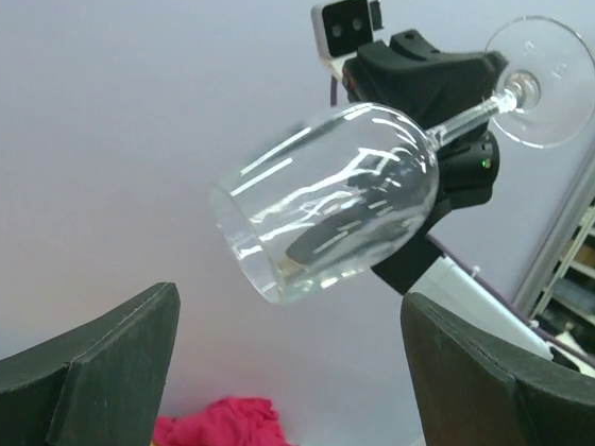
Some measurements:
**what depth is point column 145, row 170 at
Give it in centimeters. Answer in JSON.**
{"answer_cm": 73.3}

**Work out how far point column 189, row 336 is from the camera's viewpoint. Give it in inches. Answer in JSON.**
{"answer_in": 31.5}

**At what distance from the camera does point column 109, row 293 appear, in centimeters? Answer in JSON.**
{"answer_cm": 77.3}

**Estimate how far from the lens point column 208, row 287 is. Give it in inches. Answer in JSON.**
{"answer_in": 30.9}

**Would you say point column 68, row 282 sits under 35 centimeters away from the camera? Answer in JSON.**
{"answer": false}

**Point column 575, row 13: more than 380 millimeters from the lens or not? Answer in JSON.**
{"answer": true}

